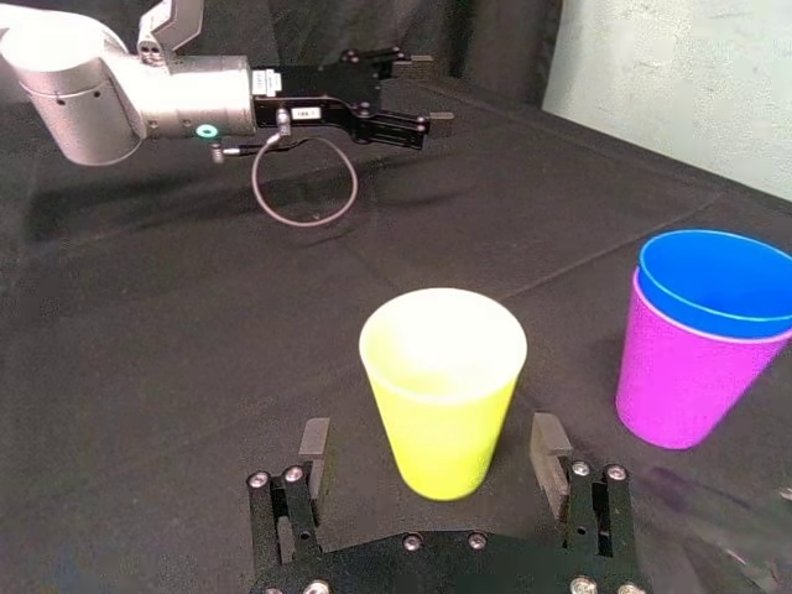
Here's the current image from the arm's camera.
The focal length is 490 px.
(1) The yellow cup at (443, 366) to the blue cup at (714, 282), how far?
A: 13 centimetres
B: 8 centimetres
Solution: A
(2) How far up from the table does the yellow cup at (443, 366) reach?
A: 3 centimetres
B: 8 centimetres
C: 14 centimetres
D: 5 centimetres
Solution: B
